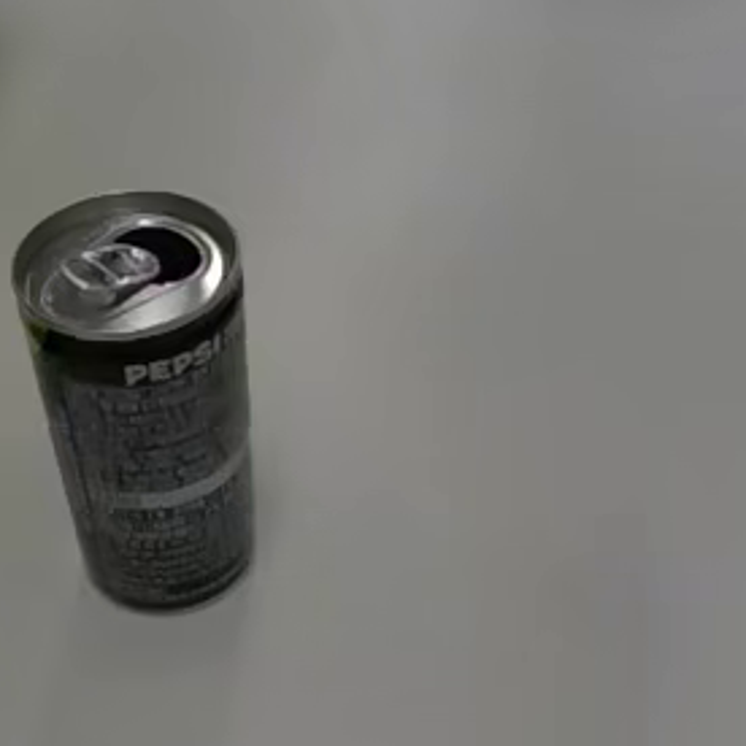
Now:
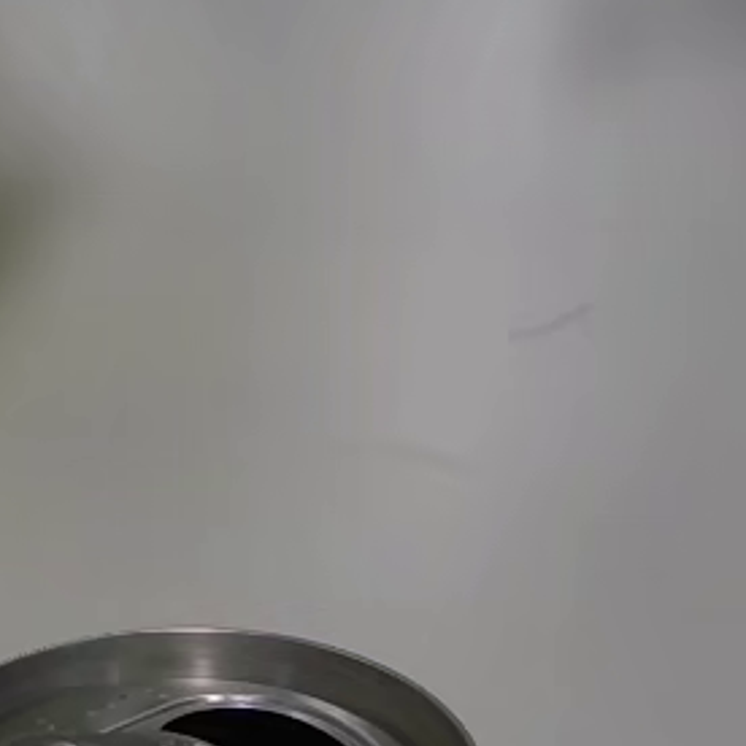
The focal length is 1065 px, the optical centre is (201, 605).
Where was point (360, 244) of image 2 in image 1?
[225, 67]
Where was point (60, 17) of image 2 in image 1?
out of view
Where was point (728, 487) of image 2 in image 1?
[456, 202]
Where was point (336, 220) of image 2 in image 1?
[208, 51]
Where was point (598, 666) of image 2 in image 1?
[367, 301]
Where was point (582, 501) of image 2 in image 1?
[365, 215]
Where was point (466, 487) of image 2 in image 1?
[292, 213]
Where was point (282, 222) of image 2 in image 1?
[170, 55]
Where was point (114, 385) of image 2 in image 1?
[60, 167]
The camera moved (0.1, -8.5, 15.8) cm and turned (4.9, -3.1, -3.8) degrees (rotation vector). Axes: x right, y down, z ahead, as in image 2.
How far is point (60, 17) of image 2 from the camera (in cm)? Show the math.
Match in image 1: out of view, so can't triangulate
Estimated depth ≈ 48.4 cm
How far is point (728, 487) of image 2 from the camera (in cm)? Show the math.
Match in image 1: (456, 202)
Lens distortion: small
Corrected for the turn = (456, 202) rotated by (-4.9, 3.1, 3.8) degrees = (533, 317)
Disparity in x = 533 - 728 = -195 px
Pixels from centre = 533 - 201 = 332 px
Depth = (focal length × move right - pixels from centre × move ahead) / disparity = (1065 × 0.1 - 332 × 15.8) / (-195) = (106.5 - 5245.6) / (-195) = -5139.1 / (-195) = 26.4 cm
